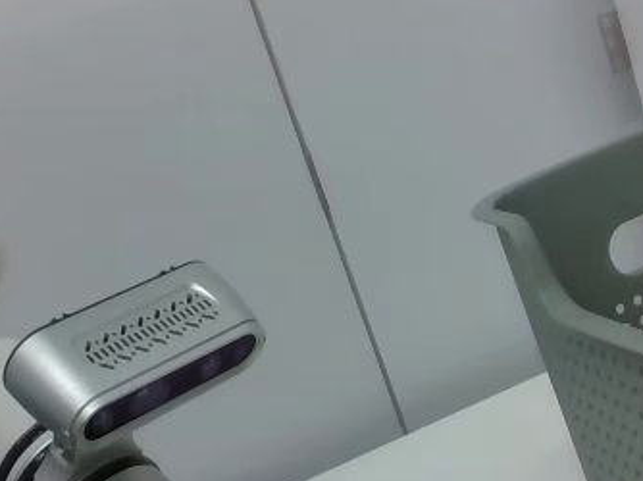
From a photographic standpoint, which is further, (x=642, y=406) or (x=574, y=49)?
(x=574, y=49)

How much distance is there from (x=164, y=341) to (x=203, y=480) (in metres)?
0.385

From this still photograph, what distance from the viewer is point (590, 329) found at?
432 millimetres

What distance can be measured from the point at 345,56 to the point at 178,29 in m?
0.121

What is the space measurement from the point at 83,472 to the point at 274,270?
14.71 inches

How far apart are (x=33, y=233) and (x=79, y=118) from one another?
0.278 ft

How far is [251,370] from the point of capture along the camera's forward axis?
0.846 meters

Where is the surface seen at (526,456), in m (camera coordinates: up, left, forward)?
(-0.138, -0.130, 0.740)

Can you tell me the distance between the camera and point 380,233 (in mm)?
864

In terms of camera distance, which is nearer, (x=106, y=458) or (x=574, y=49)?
(x=106, y=458)

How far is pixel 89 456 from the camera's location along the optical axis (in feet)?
1.599

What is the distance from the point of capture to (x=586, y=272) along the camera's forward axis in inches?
22.15

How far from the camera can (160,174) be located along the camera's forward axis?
2.668 ft

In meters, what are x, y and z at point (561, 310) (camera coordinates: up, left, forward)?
(-0.028, -0.093, 0.457)

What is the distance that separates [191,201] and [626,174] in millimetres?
348

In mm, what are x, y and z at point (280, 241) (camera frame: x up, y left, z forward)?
(-1, 30, 843)

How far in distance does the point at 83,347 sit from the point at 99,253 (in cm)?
34.1

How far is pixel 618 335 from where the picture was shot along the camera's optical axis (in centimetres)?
41.3

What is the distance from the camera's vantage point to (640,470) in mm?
451

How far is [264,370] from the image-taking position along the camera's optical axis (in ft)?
2.785
